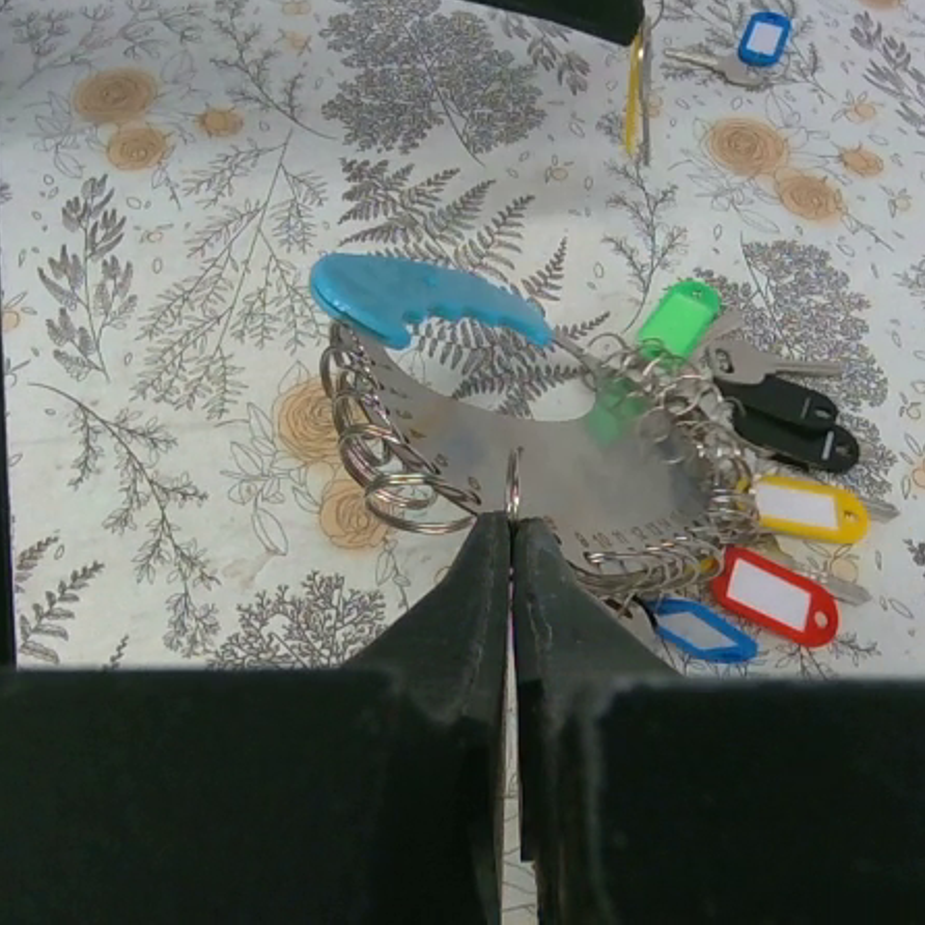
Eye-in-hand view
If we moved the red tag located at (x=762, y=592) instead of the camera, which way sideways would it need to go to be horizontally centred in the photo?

Left

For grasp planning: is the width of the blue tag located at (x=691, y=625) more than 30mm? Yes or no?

No

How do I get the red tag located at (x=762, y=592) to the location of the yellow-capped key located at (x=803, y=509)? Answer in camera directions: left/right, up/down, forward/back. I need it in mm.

Right: 19mm, up: 27mm, forward: 13mm

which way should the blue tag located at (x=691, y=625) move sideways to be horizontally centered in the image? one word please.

Left

